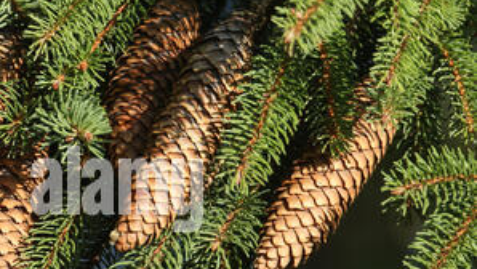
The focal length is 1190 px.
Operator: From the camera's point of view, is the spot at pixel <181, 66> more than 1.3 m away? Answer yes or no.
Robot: No.
